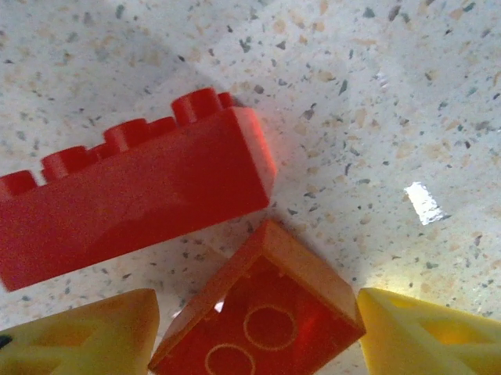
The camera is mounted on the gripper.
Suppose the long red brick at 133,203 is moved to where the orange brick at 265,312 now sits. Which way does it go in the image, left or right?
right
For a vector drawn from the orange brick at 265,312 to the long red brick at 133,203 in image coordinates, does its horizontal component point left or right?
left
